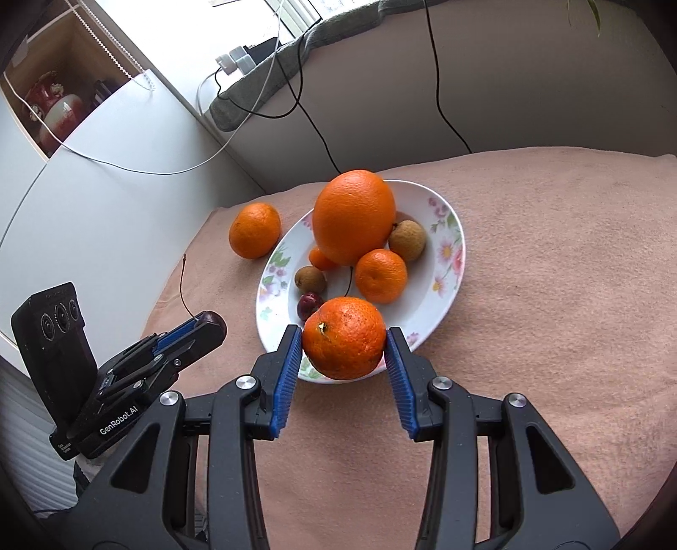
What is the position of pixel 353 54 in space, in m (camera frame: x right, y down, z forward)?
(0.020, -0.300, 0.278)

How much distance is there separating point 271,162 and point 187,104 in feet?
0.862

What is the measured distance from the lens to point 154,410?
5.5 cm

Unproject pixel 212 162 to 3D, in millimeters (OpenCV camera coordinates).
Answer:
(-298, -245, 523)

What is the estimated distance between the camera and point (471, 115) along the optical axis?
294 mm

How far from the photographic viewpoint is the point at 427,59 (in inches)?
9.82

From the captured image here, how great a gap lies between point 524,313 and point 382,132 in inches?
13.88

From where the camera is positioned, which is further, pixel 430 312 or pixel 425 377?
pixel 430 312

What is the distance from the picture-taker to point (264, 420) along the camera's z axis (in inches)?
2.49

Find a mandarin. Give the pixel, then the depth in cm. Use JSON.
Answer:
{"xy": [344, 339], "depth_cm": 10.4}

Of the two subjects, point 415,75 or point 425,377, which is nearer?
point 425,377

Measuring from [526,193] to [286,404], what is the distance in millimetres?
229

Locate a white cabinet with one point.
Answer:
(106, 169)

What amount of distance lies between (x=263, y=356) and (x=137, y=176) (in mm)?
515

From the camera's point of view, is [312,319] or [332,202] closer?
[312,319]

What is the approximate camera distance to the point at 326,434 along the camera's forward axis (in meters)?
0.153

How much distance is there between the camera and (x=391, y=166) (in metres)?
0.433

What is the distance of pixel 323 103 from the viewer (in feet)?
1.196

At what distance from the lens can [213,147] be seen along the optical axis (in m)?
0.520

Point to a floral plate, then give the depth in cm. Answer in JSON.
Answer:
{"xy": [444, 279], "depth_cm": 15.0}
